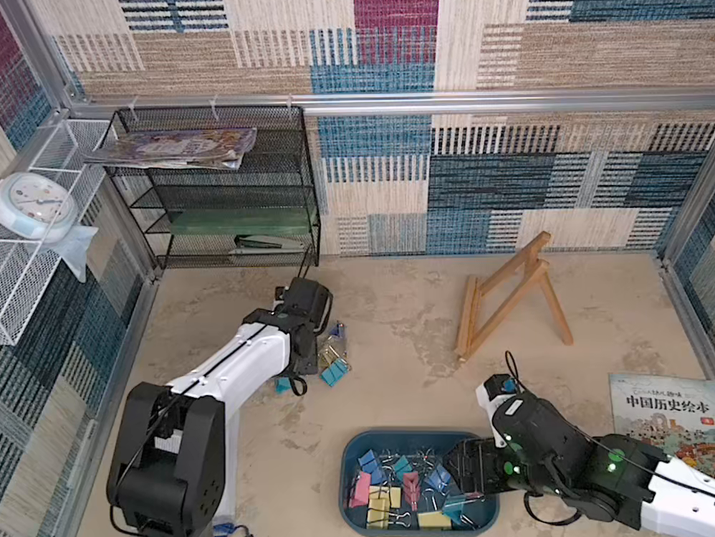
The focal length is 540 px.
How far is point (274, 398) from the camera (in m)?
1.009
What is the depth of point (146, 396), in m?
0.514
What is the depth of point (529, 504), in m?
0.670
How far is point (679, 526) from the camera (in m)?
0.504
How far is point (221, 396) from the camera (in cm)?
53.3
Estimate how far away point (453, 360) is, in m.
1.053
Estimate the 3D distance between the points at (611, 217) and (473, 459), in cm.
74.1
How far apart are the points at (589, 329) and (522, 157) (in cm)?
37.2
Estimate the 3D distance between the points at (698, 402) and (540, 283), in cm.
36.5
